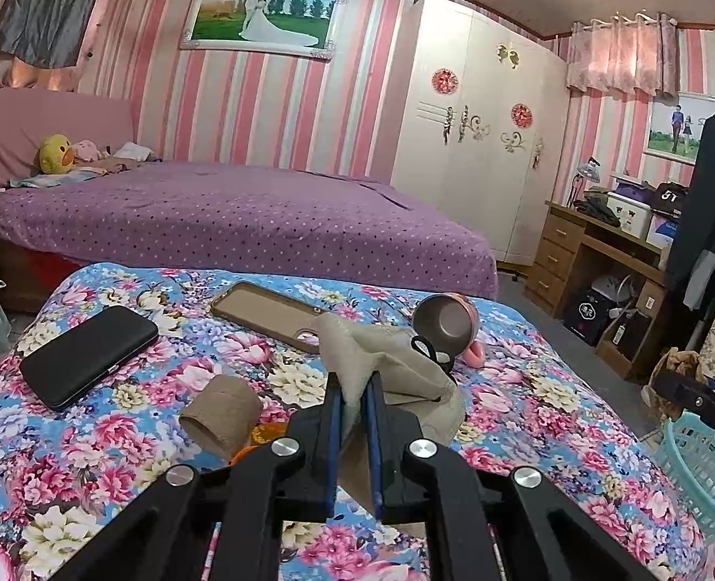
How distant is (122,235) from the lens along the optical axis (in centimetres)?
84.6

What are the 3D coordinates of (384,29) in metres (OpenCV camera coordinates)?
(0.245, -2.298, 2.332)

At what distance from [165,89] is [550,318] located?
3479mm

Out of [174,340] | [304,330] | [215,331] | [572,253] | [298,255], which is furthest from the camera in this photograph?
[572,253]

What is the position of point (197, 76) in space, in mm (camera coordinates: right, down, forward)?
(-1322, -1804, 2193)

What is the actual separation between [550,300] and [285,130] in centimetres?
244.4

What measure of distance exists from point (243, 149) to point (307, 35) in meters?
1.150

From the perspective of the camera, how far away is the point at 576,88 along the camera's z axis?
2157 mm

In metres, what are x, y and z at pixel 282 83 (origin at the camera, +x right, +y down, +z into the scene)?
(-0.611, -1.731, 2.397)

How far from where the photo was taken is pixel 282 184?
1635 millimetres

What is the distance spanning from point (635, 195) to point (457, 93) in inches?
58.30

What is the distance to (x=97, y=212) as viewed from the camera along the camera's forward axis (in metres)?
0.820

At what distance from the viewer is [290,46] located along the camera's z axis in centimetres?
226.0

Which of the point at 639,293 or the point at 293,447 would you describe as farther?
the point at 639,293

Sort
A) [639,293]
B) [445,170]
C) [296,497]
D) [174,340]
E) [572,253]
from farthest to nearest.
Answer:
[445,170]
[572,253]
[639,293]
[174,340]
[296,497]

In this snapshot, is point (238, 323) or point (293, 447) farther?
point (238, 323)

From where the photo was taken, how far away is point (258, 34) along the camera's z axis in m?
2.150

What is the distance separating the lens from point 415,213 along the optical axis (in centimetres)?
144.3

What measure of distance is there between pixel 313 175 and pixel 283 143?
2.041 ft

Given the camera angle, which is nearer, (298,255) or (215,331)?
(215,331)

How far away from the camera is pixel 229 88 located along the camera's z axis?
2312 mm

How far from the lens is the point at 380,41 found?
2.378 m

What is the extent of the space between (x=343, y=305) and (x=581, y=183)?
8.898 feet
